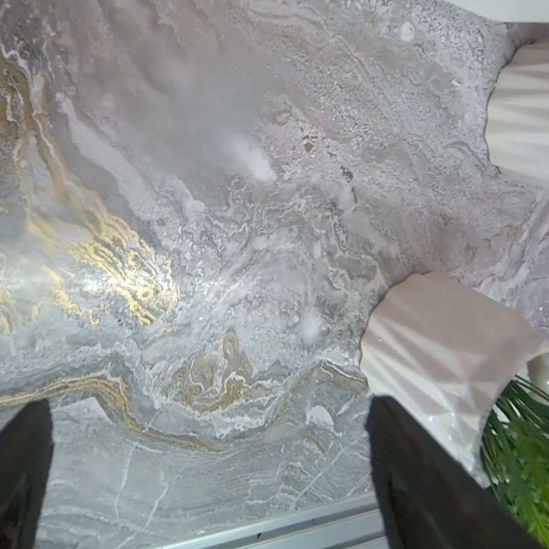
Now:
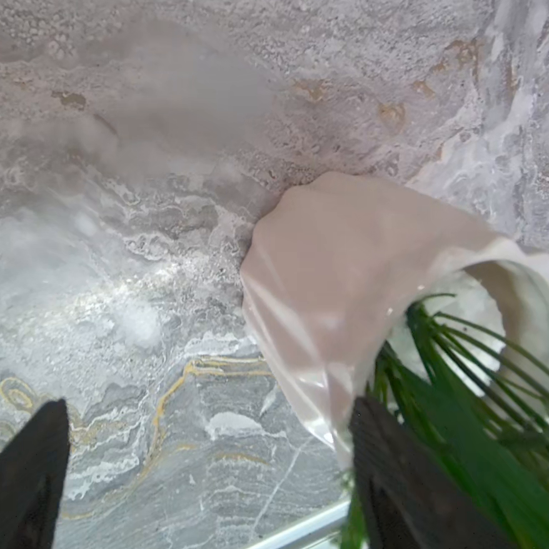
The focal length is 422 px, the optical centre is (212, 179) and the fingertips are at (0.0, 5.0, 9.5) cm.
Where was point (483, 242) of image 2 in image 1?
out of view
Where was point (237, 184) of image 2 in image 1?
[392, 259]
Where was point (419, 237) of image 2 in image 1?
[526, 329]
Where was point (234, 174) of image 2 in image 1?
[393, 252]
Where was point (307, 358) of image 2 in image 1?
[454, 377]
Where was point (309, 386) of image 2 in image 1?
[449, 393]
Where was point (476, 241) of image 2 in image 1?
out of view
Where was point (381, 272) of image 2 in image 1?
[508, 341]
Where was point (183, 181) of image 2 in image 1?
[370, 246]
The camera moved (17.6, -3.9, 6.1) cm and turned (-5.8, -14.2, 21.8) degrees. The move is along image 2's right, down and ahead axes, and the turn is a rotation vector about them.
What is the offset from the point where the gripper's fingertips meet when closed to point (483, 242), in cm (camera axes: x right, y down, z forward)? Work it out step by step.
Match in image 1: out of view, so can't triangulate
Estimated depth ≈ 11.6 cm
Right of the camera = (x − centre x) × depth / focal length = (483 − 212) × 11.6 / 422 = 7.4 cm
Down from the camera = (y − centre y) × depth / focal length = (242 − 179) × 11.6 / 422 = 1.7 cm
From the fingertips = (right, down, depth) − fingertips = (7.4, 1.7, 11.6) − (0.0, 5.0, 9.5) = (7.4, -3.3, 2.1) cm
Is that point where the fingertips would close? no
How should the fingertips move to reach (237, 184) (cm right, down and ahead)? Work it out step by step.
Match in image 1: (392, 259)
Lens distortion: small
With the camera's turn undone = (392, 259) rotated by (5.8, 14.2, -21.8) degrees = (542, 120)
Disparity in x = 542 − 237 = 305 px
Pixels from centre = 542 − 212 = 330 px
Depth = (focal length × move right − pixels from centre × move ahead) / disparity = (422 × 17.6 − 330 × 6.1) / 305 = (7427.2 − 2013) / 305 = 5414.2 / 305 = 17.8 cm
Right of the camera = (x − centre x) × depth / focal length = (237 − 212) × 17.8 / 422 = 1.1 cm
Down from the camera = (y − centre y) × depth / focal length = (184 − 179) × 17.8 / 422 = 0.2 cm
From the fingertips = (right, down, depth) − fingertips = (1.1, 0.2, 17.8) − (0.0, 5.0, 9.5) = (1.1, -4.8, 8.3) cm
Is that point where the fingertips would close? no
